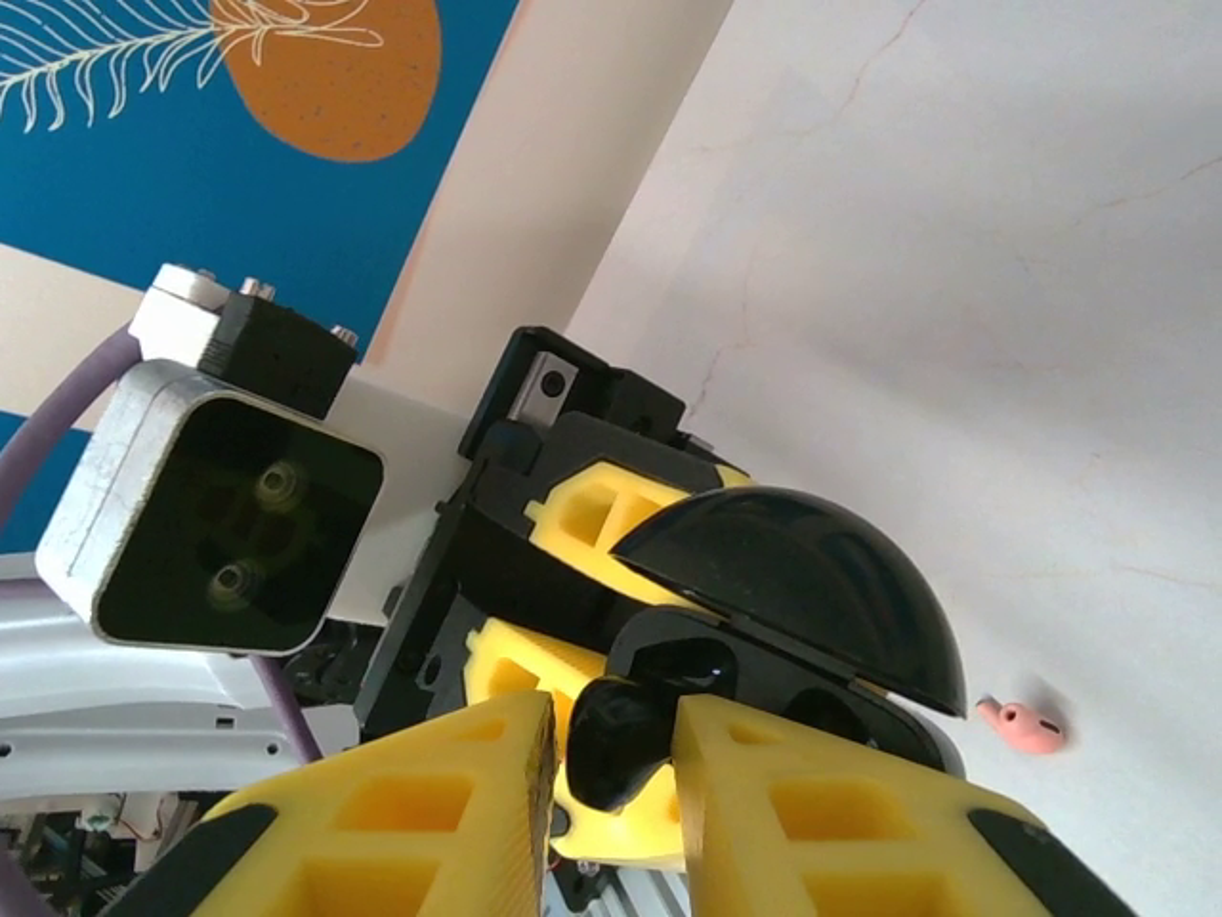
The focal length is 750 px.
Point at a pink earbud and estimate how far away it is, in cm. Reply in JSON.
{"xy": [1024, 726], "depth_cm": 26.9}
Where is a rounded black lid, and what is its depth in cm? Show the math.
Pixel: (791, 562)
Endpoints: (786, 636), (843, 508)
Span in pixels = √((843 - 786)² + (636 - 508)²) = 140 px
Real span ≈ 1.9 cm
Distance from the camera = focal length · real span / span in pixels = 750 · 1.9 / 140 = 10.2 cm
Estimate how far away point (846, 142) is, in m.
0.44
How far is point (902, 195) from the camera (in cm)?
39.6
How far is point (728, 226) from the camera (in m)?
0.51
